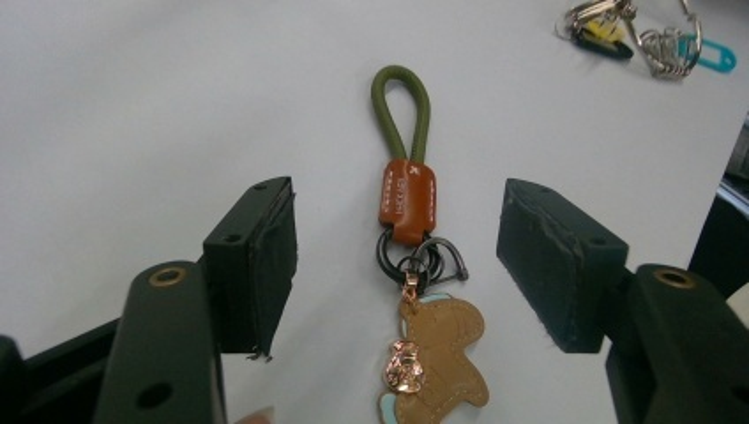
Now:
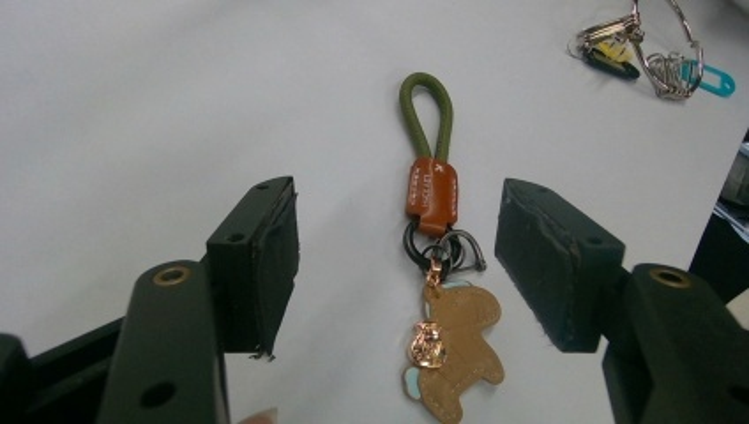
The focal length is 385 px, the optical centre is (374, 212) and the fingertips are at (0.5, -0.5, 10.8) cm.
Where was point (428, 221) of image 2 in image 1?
[402, 230]
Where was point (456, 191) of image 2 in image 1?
[434, 195]
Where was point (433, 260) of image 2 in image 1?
[408, 274]
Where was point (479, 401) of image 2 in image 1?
out of view
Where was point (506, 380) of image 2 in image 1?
[490, 401]
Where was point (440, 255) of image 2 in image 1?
[417, 267]
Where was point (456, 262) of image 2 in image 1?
[434, 273]
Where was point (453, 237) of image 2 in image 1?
[431, 246]
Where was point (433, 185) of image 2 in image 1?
[408, 189]
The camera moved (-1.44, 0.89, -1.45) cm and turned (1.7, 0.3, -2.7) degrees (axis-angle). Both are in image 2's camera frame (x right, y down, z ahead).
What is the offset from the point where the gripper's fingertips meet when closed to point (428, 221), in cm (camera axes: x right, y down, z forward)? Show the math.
Same point in image 1: (402, 230)
Lens distortion: small
With the camera's turn undone = (402, 230) rotated by (-1.7, -0.3, 2.7) degrees = (399, 243)
Parallax in x = 399 - 428 = -29 px
Pixels from centre = 399 - 374 = 25 px
Depth = (focal length * move right - pixels from centre * move ahead) / parallax = (385 * (-1.44) - 25 * (-1.45)) / (-29) = (-554.4 - (-36.25)) / (-29) = -518.15 / (-29) = 17.9 cm
Right of the camera = (x - centre x) * depth / focal length = (428 - 374) * 17.9 / 385 = 2.5 cm
Down from the camera = (y - centre y) * depth / focal length = (221 - 212) * 17.9 / 385 = 0.4 cm
Offset = (right, down, depth) - fingertips = (2.5, 0.4, 17.9) - (0.5, -0.5, 10.8) = (2.0, 0.9, 7.1) cm
Would the fingertips close on that exact spot? no
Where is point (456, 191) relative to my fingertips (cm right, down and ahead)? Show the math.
Same point in image 1: (434, 195)
Lens distortion: small
With the camera's turn undone = (434, 195) rotated by (-1.7, -0.3, 2.7) degrees = (432, 209)
Parallax in x = 432 - 456 = -24 px
Pixels from centre = 432 - 374 = 58 px
Depth = (focal length * move right - pixels from centre * move ahead) / parallax = (385 * (-1.44) - 58 * (-1.45)) / (-24) = (-554.4 - (-84.1)) / (-24) = -470.3 / (-24) = 19.6 cm
Right of the camera = (x - centre x) * depth / focal length = (456 - 374) * 19.6 / 385 = 4.2 cm
Down from the camera = (y - centre y) * depth / focal length = (191 - 212) * 19.6 / 385 = -1.1 cm
Offset = (right, down, depth) - fingertips = (4.2, -1.1, 19.6) - (0.5, -0.5, 10.8) = (3.7, -0.6, 8.8) cm
Would the fingertips close on that exact spot? no
